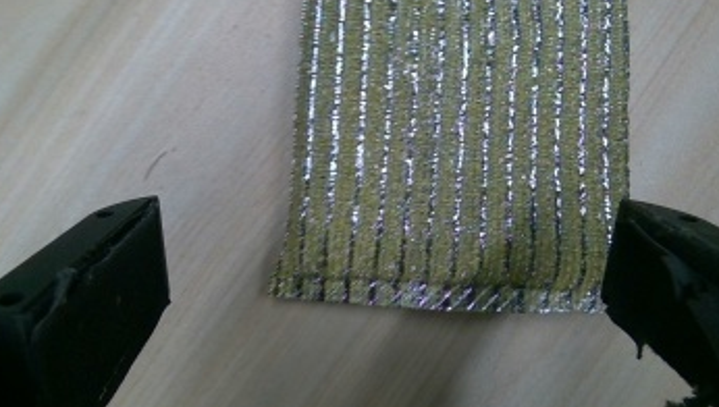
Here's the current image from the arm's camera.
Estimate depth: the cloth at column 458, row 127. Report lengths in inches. It's roughly 5.1 in from the lens.
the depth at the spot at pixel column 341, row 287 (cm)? Approximately 12.3 cm.
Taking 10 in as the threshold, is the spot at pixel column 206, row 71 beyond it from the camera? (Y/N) N
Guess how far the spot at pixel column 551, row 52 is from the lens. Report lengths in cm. It's 13.2 cm away.
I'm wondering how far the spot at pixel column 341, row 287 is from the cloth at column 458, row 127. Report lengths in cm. Straight line: 5.5 cm.
